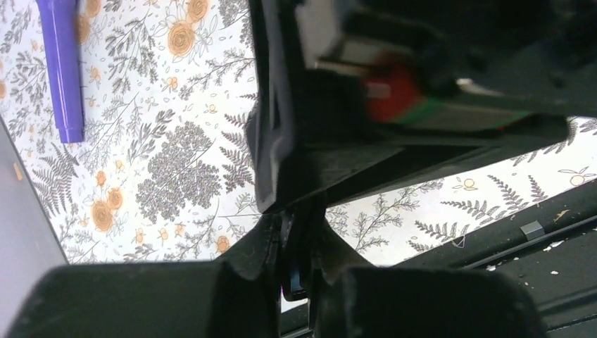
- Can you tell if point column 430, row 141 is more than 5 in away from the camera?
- No.
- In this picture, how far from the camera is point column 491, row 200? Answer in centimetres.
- I'd say 25.2 cm.
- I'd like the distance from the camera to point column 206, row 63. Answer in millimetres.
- That's 345 mm.
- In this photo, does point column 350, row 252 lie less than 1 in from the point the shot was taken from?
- No.
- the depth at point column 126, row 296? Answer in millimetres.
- I'd say 32 mm.
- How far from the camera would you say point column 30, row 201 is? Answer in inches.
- Maybe 21.9 in.
